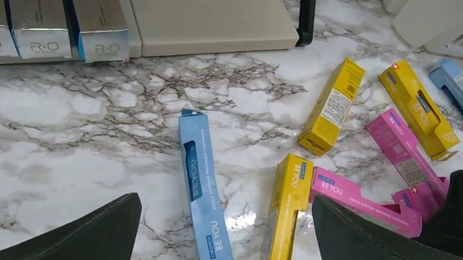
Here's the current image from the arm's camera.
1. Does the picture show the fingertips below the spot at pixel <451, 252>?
No.
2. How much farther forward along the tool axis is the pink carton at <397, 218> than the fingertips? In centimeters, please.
About 11.7cm, forward only.
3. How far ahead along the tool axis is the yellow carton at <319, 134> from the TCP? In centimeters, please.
20.7cm.
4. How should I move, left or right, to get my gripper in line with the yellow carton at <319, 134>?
The answer is right.
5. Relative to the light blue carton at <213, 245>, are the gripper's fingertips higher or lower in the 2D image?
In the 2D image, the gripper's fingertips appear higher than the light blue carton at <213, 245>.
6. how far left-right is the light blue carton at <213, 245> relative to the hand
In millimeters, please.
Roughly 16mm left for the light blue carton at <213, 245>.
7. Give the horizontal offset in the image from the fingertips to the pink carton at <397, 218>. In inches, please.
Approximately 8.2in right.
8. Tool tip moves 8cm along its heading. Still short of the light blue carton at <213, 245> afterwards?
No.
